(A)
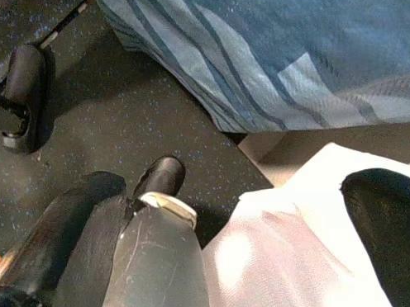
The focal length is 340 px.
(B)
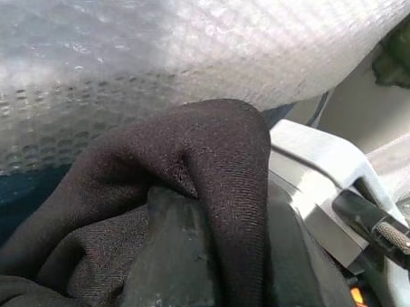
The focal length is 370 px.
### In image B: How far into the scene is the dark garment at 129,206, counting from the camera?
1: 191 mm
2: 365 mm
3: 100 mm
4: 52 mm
3

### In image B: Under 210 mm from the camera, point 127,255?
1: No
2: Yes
2

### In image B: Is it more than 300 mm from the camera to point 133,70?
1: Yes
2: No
2

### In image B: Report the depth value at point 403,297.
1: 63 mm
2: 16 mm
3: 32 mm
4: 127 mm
4

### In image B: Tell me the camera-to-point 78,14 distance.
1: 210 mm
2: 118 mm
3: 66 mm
2

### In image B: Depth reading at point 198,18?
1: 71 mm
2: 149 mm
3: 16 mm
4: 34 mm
2

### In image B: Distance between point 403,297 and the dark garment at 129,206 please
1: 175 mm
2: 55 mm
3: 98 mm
3

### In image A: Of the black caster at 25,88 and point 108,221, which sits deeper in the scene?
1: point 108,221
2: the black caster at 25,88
2

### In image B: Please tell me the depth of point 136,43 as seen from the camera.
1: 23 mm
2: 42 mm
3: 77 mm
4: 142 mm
4

